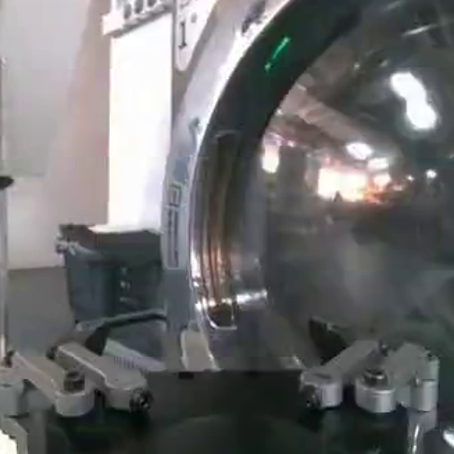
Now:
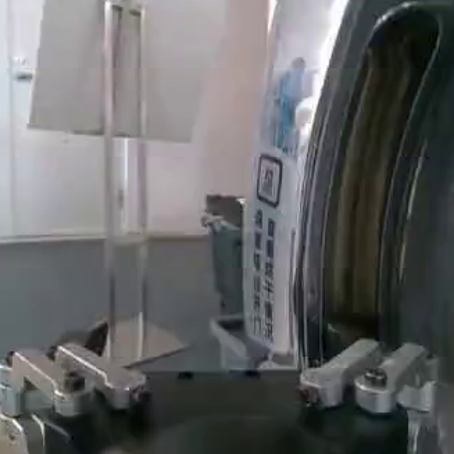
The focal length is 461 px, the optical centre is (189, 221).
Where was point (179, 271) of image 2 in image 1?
[30, 300]
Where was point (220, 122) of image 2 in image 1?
[64, 158]
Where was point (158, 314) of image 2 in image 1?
[16, 338]
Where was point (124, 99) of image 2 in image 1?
out of view
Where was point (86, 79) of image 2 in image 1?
out of view
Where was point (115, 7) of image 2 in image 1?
out of view
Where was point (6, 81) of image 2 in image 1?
out of view
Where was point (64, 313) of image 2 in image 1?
out of view
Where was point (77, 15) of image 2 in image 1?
out of view
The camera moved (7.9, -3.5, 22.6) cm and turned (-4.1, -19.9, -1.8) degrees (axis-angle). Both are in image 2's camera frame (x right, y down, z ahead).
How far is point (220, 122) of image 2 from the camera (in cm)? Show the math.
Same point in image 1: (64, 158)
Lens distortion: small
With the camera's turn undone = (64, 158) rotated by (4.1, 19.9, 1.8) degrees = (229, 125)
Disparity in x = 229 - 220 = 9 px, too small to triangulate
Depth by eye ~ 317.9 cm
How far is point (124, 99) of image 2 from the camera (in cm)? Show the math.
Same point in image 1: out of view, so can't triangulate
Depth by eye ~ 133.5 cm
